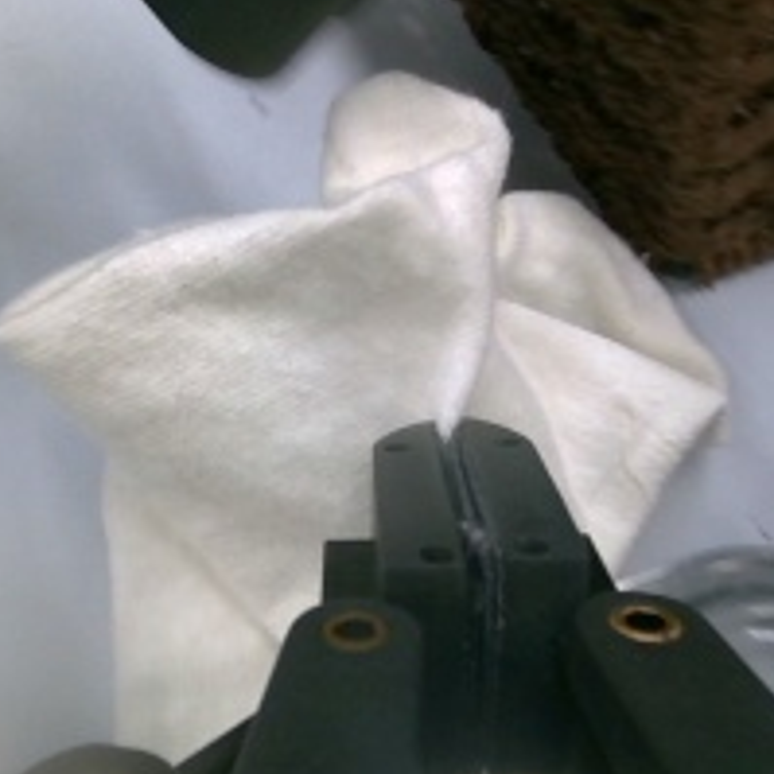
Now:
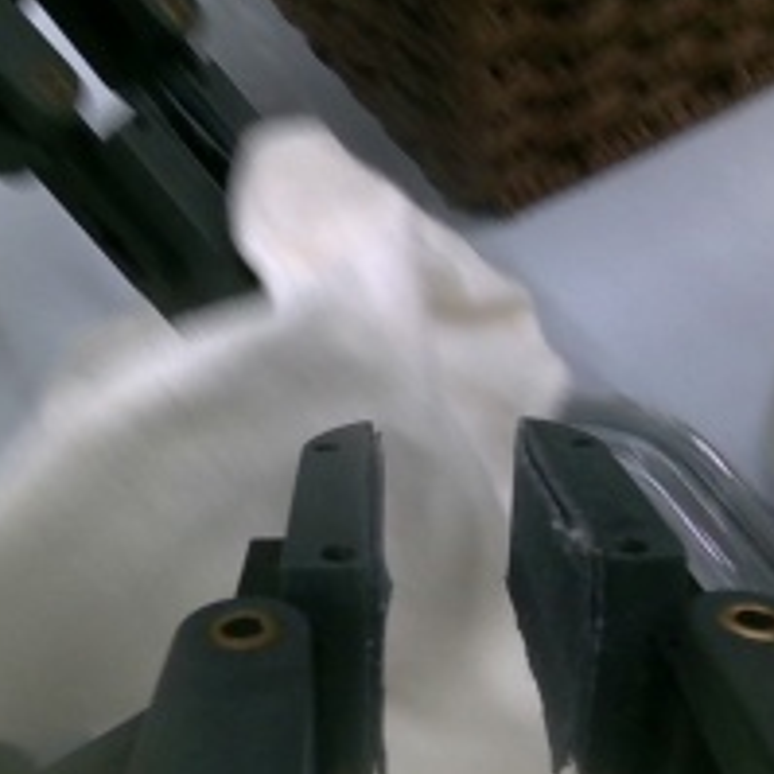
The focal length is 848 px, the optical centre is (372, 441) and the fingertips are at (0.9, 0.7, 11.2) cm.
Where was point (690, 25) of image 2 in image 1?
out of view
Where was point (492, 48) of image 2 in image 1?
[745, 79]
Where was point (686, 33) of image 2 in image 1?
out of view
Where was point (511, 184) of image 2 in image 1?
[719, 247]
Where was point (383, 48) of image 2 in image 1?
[575, 48]
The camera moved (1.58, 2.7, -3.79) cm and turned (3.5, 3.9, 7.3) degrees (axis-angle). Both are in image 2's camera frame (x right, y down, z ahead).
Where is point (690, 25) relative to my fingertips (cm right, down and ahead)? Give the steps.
Match in image 1: out of view, so can't triangulate
Depth by eye ≈ 19.0 cm
Right of the camera = (x - centre x) × depth / focal length = (690 - 372) × 19.0 / 848 = 7.1 cm
Down from the camera = (y - centre y) × depth / focal length = (25 - 441) × 19.0 / 848 = -9.3 cm
From the fingertips = (right, down, depth) - fingertips = (7.1, -9.3, 19.0) - (0.9, 0.7, 11.2) = (6.2, -10.0, 7.8) cm
Between the fingers? no
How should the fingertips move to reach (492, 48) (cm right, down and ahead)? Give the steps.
Match in image 1: (745, 79)
Lens distortion: small
Corrected for the turn = (745, 79) rotated by (-3.5, -3.9, -7.3) degrees = (627, 108)
Shift in x = 627 - 492 = 135 px
Pixels from centre = 627 - 372 = 255 px
Depth = (focal length × move right - pixels from centre × move ahead) / shift = (848 × 1.58 - 255 × (-3.79)) / 135 = (1339.84 - (-966.45)) / 135 = 2306.29 / 135 = 17.1 cm
Right of the camera = (x - centre x) × depth / focal length = (492 - 372) × 17.1 / 848 = 2.4 cm
Down from the camera = (y - centre y) × depth / focal length = (48 - 441) × 17.1 / 848 = -7.9 cm
From the fingertips = (right, down, depth) - fingertips = (2.4, -7.9, 17.1) - (0.9, 0.7, 11.2) = (1.5, -8.6, 5.9) cm
Between the fingers? no
